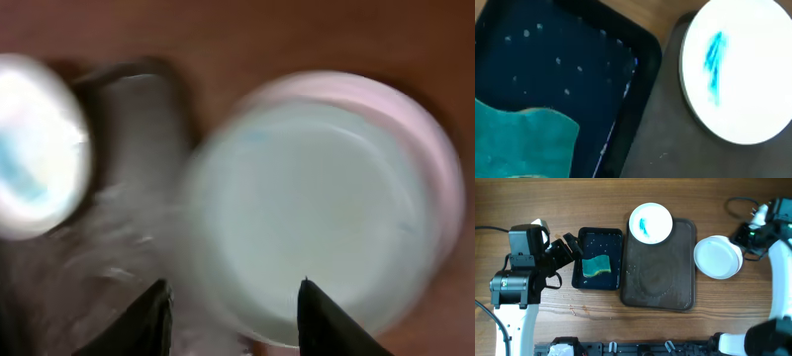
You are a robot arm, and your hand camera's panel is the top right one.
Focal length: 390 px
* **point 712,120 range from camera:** 48.3 cm
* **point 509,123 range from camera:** 34.3 cm
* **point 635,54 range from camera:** 43.7 cm
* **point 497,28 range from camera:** 36.3 cm
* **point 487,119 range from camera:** 33.4 cm
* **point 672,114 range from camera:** 46.1 cm
